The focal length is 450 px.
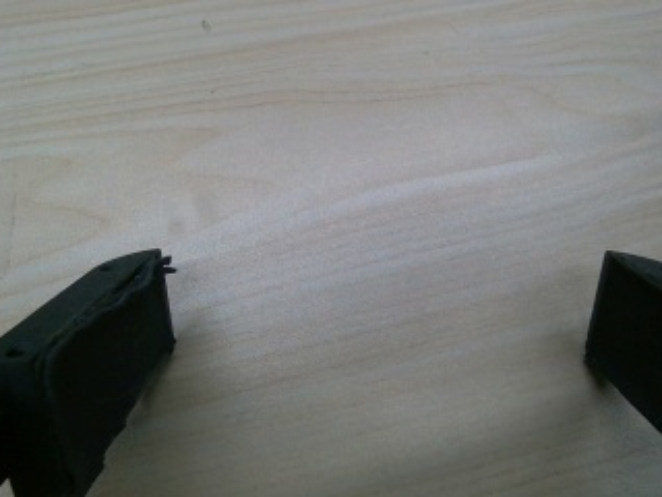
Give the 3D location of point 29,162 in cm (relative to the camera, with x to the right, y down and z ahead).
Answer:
(-8.3, -2.4, 12.6)

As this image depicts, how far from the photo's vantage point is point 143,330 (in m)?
0.08

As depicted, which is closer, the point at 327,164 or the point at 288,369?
the point at 288,369

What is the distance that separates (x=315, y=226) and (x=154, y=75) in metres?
0.07

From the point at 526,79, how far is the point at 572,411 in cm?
9.6

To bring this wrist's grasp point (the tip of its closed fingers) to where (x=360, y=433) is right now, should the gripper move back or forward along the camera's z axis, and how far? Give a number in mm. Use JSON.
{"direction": "back", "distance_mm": 18}

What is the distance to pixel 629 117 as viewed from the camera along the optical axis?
0.13 metres

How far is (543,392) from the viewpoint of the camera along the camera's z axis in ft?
0.32

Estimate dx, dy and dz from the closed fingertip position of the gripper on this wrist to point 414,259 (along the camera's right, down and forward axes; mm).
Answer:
(9, -5, -2)

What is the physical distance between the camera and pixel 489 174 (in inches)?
4.78

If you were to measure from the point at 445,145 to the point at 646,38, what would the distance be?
0.08 m

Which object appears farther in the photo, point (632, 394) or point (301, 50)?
point (301, 50)

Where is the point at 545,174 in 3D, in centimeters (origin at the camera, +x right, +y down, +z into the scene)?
(5.9, -2.0, 12.1)

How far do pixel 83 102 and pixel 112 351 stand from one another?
0.313ft

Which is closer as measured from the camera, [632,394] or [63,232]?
[632,394]

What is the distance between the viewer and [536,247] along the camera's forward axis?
0.368 ft

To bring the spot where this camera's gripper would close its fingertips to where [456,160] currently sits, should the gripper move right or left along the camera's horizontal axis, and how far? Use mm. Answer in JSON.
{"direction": "right", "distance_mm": 22}

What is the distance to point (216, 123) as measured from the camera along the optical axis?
0.13m

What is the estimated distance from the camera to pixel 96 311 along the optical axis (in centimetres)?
6.8

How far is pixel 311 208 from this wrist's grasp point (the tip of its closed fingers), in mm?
26

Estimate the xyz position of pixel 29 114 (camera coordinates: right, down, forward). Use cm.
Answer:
(-8.8, -3.9, 13.3)

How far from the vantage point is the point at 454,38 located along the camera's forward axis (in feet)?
0.47

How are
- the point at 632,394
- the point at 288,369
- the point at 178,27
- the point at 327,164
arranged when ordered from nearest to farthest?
1. the point at 632,394
2. the point at 288,369
3. the point at 327,164
4. the point at 178,27

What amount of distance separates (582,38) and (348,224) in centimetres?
10.3

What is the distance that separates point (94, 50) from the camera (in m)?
0.14

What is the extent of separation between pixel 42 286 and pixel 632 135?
0.534 feet

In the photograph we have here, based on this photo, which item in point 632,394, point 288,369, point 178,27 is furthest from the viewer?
point 178,27
